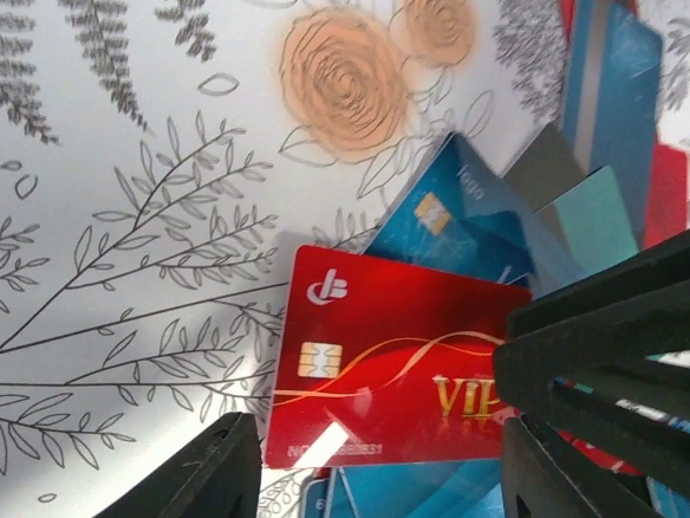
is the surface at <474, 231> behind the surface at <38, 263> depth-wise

Yes

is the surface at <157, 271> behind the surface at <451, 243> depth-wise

No

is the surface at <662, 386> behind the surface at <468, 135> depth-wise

No

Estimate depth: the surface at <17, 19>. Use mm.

Around 102 millimetres

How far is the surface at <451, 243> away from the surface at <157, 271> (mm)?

Around 84 millimetres

